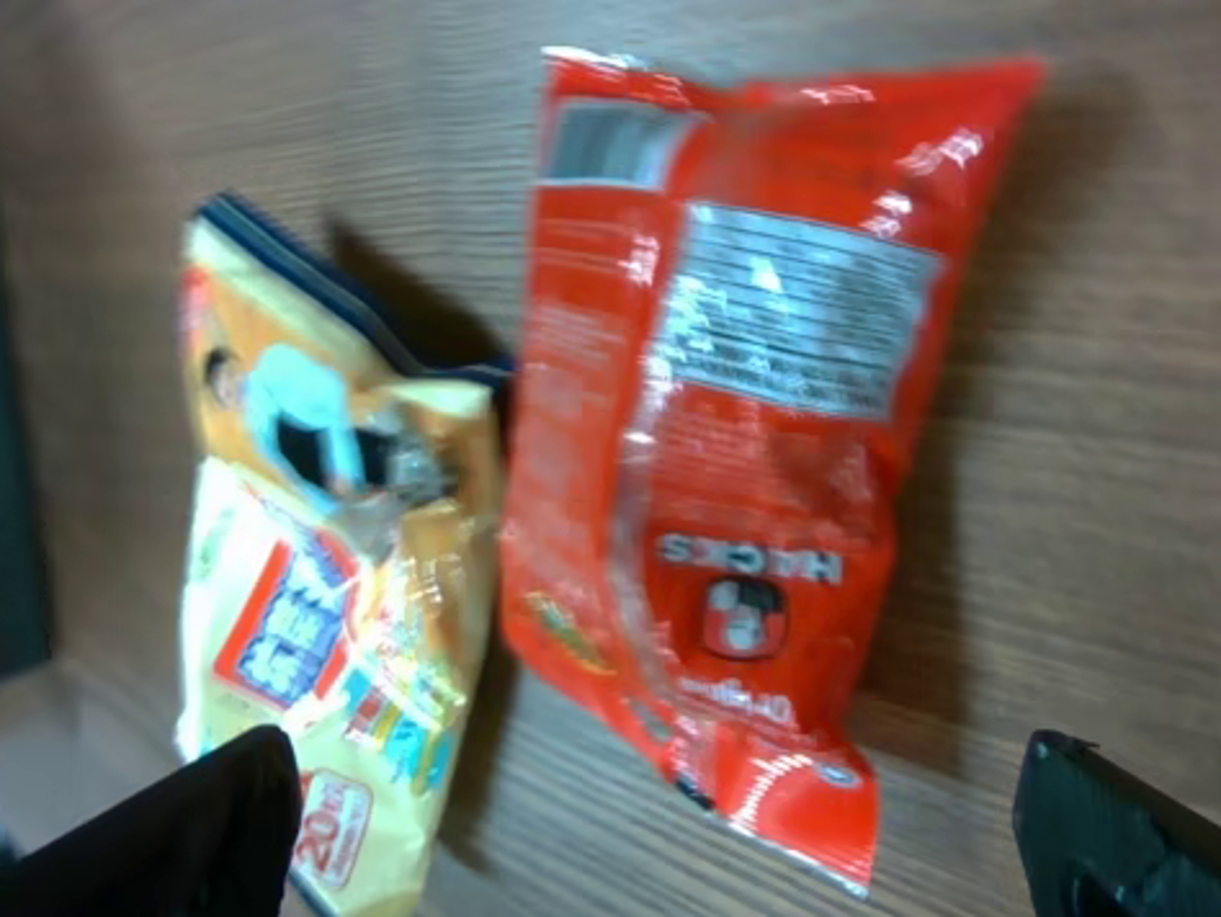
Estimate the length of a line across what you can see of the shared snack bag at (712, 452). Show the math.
True span ~ 15.1 cm
Edges: (648, 756), (792, 81)
Apparent span = sqrt((792 - 648)**2 + (756 - 81)**2) = 690 px
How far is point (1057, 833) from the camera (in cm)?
8.5
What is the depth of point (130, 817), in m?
0.069
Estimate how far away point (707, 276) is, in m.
0.148
